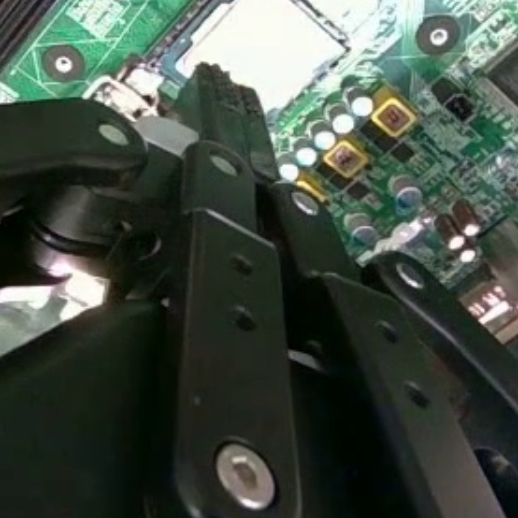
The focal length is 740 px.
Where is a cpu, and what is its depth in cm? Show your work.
Pixel: (266, 36)
Edges: (211, 15), (300, 93)
Size in the image = sqrt((300 - 211)^2 + (93 - 15)^2) = 118 px
Actual size ≈ 3.4 cm
Distance = focal length * actual size / size in the image = 740 * 3.4 / 118 = 21.3 cm
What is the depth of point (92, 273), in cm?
11.3
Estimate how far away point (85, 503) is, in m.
0.062
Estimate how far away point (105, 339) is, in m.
0.080
